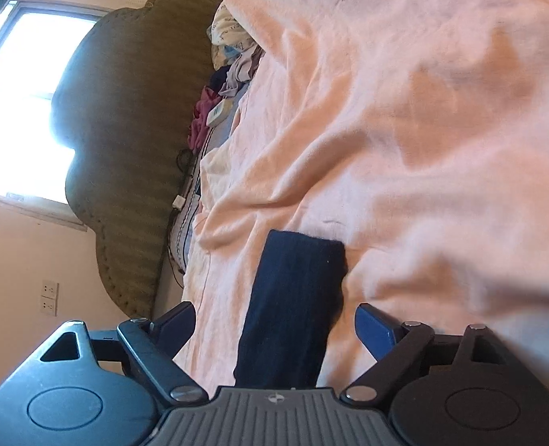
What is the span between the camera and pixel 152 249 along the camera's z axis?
1257 mm

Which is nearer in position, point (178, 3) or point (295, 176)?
point (295, 176)

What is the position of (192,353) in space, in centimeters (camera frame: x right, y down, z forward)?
(-11.4, 18.0, 37.4)

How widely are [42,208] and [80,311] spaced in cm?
52.2

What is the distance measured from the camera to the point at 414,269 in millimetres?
113

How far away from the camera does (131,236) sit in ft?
3.993

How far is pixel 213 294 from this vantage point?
0.343 m

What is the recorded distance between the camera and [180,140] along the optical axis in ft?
4.223

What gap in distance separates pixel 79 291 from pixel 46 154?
0.678m

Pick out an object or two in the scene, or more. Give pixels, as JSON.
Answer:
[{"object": "bright window", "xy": [11, 101]}]

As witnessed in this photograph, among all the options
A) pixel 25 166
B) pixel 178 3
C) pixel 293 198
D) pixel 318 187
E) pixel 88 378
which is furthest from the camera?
pixel 178 3

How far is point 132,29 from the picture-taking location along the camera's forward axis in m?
1.149

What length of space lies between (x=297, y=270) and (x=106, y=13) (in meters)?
1.773

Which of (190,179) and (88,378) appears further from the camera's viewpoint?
(190,179)

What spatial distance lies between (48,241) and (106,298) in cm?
39.7

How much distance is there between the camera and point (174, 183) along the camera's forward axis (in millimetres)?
1284

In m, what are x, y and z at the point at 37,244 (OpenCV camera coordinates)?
(-1.116, 0.086, 1.072)

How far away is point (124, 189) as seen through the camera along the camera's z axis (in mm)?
1198
